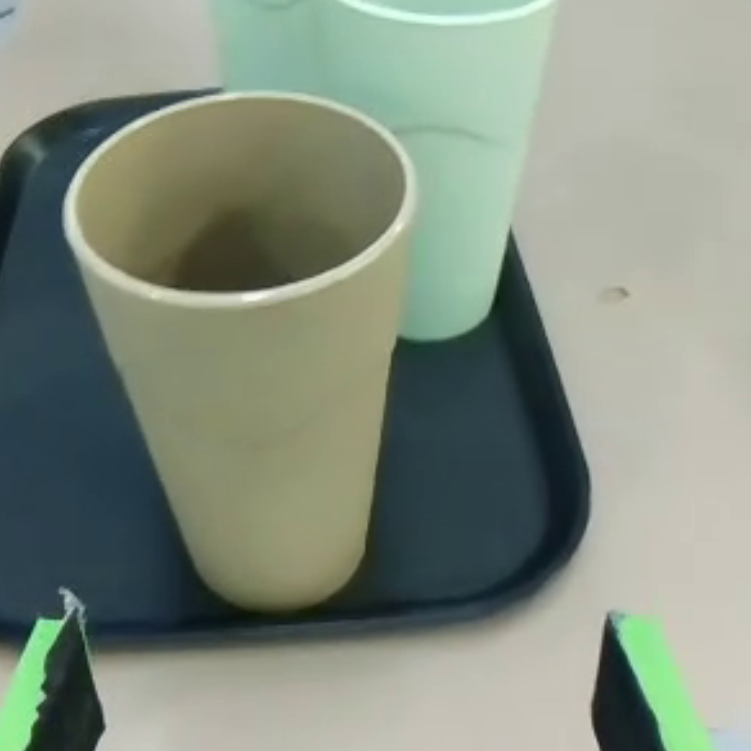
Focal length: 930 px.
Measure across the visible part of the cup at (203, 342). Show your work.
Real size ~ 7.4 cm
Edge pixels: (100, 329), (385, 367)
Size in the image = sqrt((385 - 100)**2 + (367 - 329)**2) = 288 px
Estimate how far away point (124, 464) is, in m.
0.363
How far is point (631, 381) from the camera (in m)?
0.393
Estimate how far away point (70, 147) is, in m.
0.510
